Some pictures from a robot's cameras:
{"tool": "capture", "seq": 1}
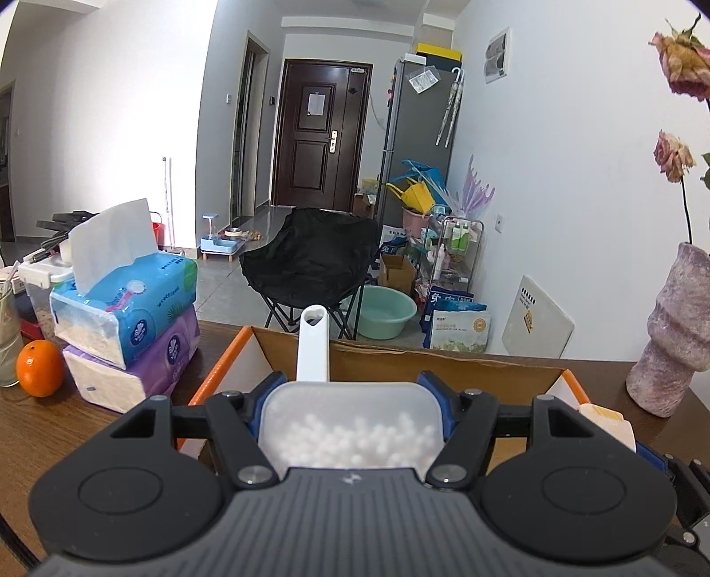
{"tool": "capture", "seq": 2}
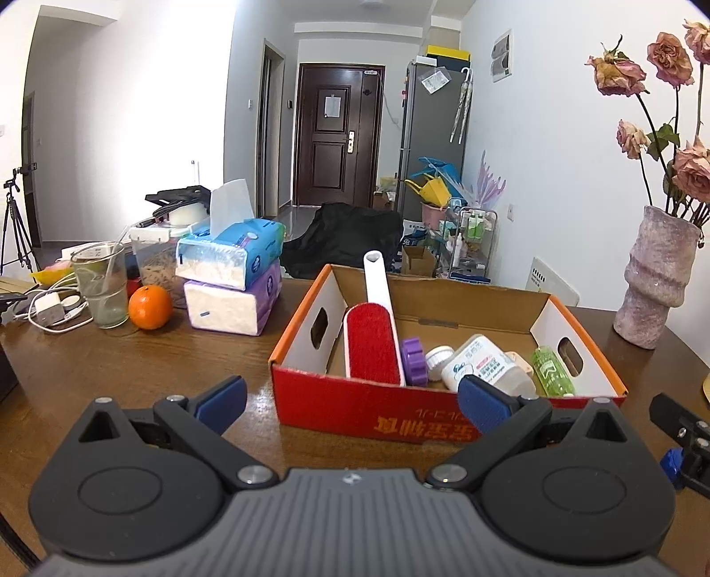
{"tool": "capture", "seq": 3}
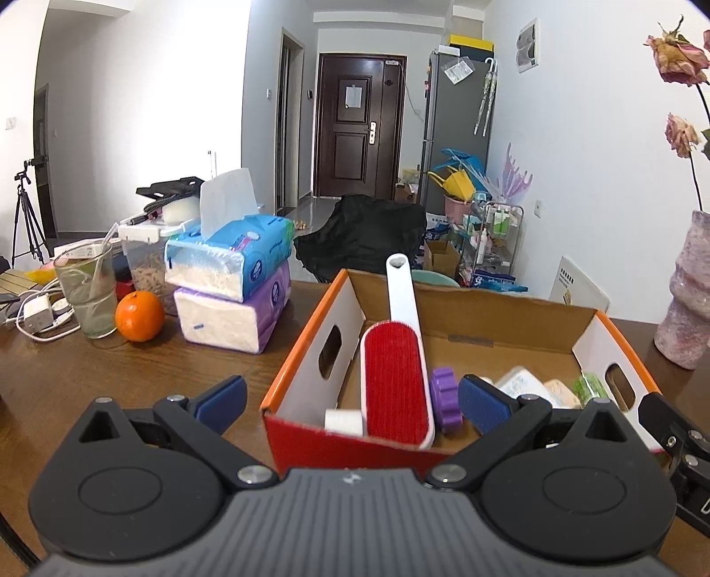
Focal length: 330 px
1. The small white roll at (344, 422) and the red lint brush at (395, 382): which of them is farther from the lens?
red lint brush
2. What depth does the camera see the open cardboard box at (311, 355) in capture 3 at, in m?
0.255
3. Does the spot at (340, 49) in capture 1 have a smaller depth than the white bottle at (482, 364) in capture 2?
no
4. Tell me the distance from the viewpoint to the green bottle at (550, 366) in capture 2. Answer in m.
0.327
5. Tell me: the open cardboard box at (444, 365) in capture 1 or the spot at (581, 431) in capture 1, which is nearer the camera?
spot at (581, 431) in capture 1
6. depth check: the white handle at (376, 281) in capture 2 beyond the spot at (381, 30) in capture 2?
no
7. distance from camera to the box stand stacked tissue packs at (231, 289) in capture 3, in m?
0.309
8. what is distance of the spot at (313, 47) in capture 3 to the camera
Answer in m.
3.464
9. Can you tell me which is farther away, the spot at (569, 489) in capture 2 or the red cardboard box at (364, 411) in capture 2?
red cardboard box at (364, 411) in capture 2
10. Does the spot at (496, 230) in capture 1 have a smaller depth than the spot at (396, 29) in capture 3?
yes
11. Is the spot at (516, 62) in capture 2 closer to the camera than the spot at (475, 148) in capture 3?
yes
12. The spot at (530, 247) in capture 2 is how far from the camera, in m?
1.427
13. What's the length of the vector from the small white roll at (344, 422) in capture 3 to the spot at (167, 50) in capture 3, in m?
3.147
